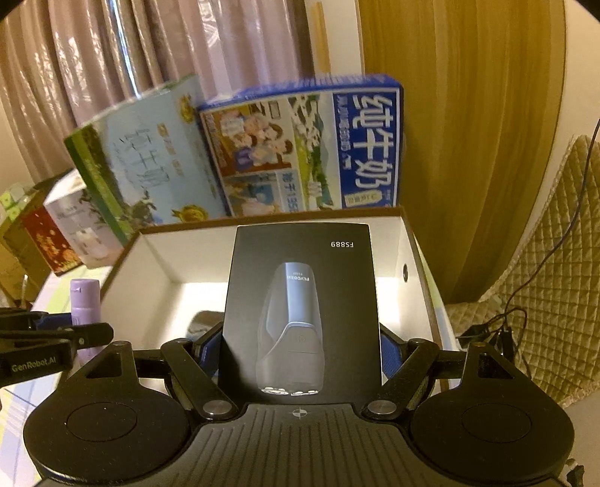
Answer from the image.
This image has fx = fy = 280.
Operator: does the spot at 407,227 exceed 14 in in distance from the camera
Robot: no
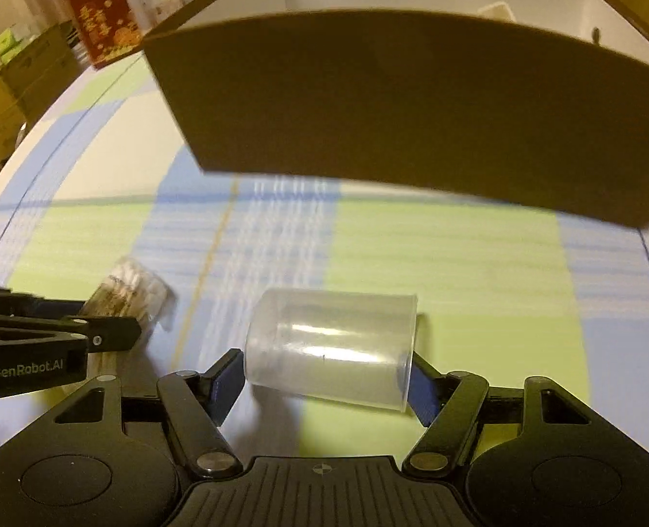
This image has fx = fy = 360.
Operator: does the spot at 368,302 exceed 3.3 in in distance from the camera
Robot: yes
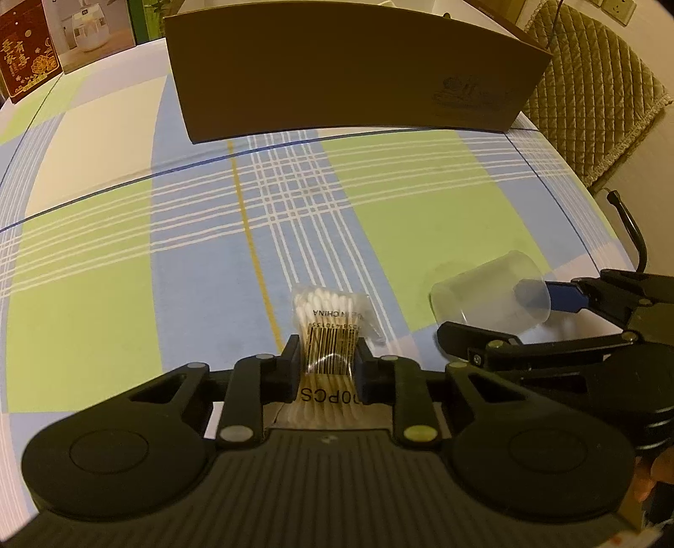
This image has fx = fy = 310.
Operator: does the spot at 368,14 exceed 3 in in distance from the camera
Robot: yes
